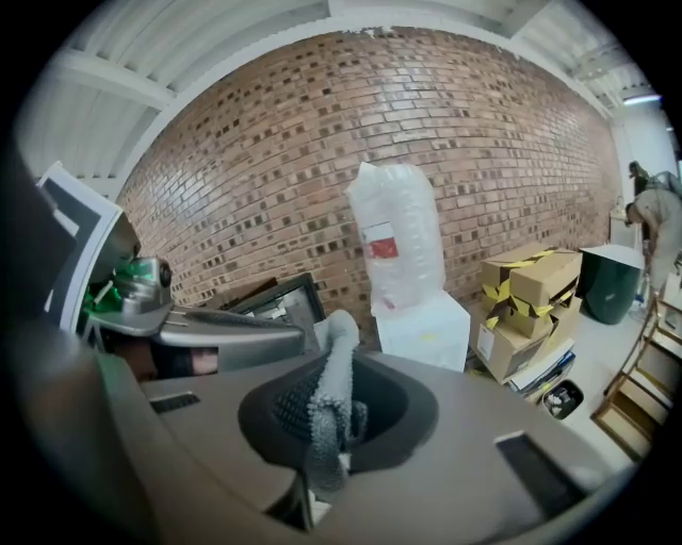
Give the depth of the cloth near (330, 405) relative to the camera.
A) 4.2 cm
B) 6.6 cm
B
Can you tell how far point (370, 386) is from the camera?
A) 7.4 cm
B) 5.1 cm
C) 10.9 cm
A
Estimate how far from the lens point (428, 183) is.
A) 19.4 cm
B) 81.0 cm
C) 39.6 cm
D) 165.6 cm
C
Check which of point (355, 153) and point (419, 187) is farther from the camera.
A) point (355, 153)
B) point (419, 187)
A
